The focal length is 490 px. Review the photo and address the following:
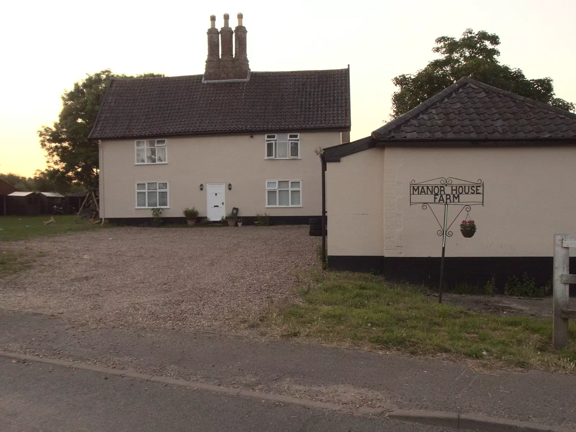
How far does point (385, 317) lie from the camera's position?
7.36 m

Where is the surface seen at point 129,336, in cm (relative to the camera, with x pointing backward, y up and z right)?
(-667, -166, -218)

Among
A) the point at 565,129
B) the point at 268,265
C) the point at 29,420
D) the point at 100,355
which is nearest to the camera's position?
the point at 29,420

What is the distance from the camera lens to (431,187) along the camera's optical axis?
413 inches

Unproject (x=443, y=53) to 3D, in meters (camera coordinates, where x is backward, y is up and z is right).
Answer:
(-30.14, 10.10, 9.65)

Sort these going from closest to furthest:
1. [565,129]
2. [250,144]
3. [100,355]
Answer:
[100,355] < [565,129] < [250,144]

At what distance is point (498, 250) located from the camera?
34.3 ft

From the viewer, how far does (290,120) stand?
25188 mm

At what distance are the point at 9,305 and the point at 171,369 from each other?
14.9ft

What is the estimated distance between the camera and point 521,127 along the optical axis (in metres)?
10.6

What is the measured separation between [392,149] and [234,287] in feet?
14.6

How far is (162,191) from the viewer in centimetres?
2600

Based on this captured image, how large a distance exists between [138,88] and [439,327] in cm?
2568

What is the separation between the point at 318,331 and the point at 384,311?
1484 millimetres

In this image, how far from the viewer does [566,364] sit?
5551 mm

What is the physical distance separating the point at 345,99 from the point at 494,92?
1422 cm

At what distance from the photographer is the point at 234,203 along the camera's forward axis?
25453 mm

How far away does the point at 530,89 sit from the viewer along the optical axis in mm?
28000

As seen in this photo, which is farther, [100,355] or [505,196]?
[505,196]

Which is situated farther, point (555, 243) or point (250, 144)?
point (250, 144)

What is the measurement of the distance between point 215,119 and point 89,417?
2252cm

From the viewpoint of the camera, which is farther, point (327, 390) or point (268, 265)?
point (268, 265)

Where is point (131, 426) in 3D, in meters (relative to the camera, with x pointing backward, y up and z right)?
(-4.25, -1.84, -1.37)
